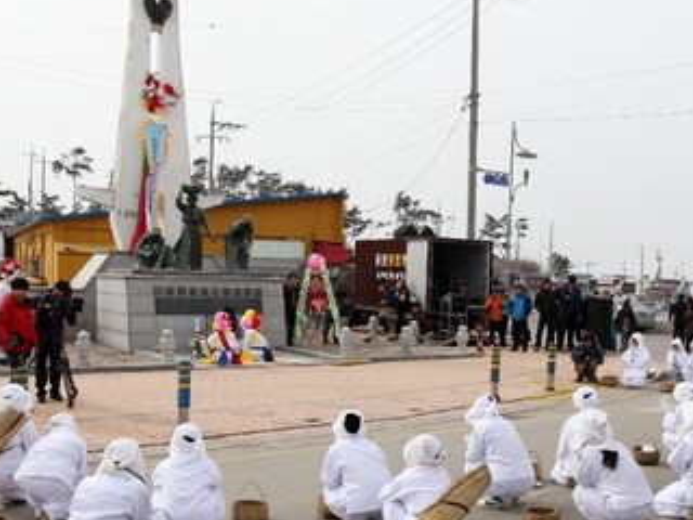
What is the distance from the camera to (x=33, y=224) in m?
40.3

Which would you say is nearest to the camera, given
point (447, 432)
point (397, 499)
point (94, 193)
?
point (397, 499)

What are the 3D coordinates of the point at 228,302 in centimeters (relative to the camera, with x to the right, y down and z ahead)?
(-284, 102, 2445)

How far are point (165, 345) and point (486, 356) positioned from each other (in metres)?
8.67

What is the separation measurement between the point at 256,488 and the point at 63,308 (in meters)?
6.24

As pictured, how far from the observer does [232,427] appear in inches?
536

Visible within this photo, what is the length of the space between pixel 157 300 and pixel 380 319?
8.35m

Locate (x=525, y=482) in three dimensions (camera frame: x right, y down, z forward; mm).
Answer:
(1664, 2065, 9263)

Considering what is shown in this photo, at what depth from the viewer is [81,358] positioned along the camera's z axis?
752 inches

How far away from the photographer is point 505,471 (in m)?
9.18

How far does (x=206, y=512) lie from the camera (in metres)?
7.88

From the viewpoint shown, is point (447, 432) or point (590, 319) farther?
point (590, 319)

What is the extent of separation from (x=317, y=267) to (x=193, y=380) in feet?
27.8

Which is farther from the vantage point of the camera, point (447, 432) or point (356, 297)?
point (356, 297)

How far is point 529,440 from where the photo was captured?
13.4m

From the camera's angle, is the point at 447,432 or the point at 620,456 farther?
the point at 447,432

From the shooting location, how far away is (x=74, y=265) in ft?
115

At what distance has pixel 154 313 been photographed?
23467 mm

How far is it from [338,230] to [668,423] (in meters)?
28.1

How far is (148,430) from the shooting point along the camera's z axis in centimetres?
1325

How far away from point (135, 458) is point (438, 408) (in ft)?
32.2

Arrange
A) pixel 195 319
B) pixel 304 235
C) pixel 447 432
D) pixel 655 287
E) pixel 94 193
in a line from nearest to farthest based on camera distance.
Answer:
pixel 447 432 < pixel 195 319 < pixel 94 193 < pixel 304 235 < pixel 655 287

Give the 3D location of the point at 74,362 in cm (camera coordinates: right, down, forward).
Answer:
(-528, 200, 1983)
